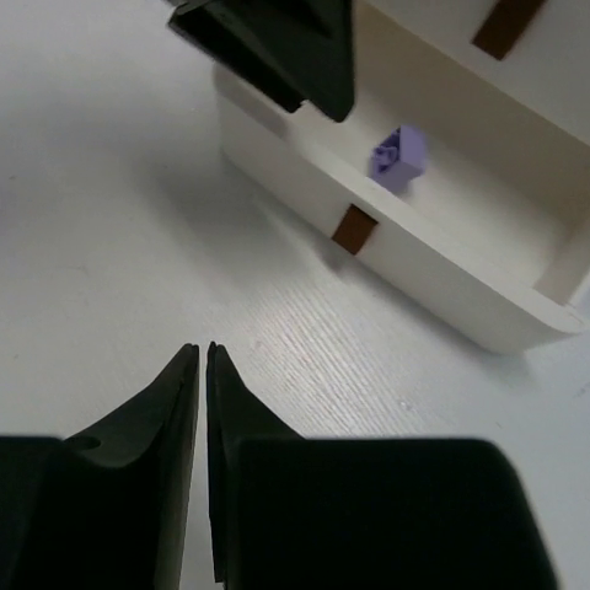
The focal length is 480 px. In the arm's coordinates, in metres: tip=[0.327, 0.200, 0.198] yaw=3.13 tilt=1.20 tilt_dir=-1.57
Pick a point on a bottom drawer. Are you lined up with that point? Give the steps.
Bottom drawer: pixel (420, 263)
Going straight down, the gripper lands at: (227, 409)
Error right in the picture: about 0.119 m
Error up in the picture: about 0.081 m
Picture right, in the arm's axes = (cos(yaw), sin(yaw)) = (cos(3.13), sin(3.13)) = (-1.000, 0.012)
Picture up, in the arm's axes = (-sin(yaw), cos(yaw)) = (-0.012, -1.000)
Move = error right * picture right + error up * picture up = 0.119 * (-1.000, 0.012) + 0.081 * (-0.012, -1.000) = (-0.120, -0.080) m
Goal = tip + move = (0.327, 0.200) + (-0.120, -0.080) = (0.207, 0.120) m
Length of the move = sqrt((-0.120)^2 + (-0.080)^2) = 0.144 m
Lined up (within 0.02 m)? 0.144 >= 0.02, so no
